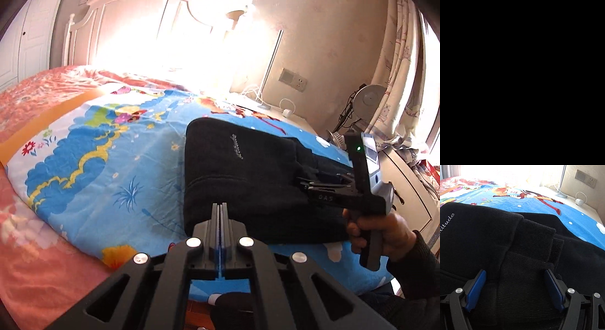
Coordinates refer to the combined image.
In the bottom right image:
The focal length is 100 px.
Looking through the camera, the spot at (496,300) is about 9.0 cm away.
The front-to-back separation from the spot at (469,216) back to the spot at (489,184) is 31.8 cm.
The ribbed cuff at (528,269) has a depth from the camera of 11.6 cm.
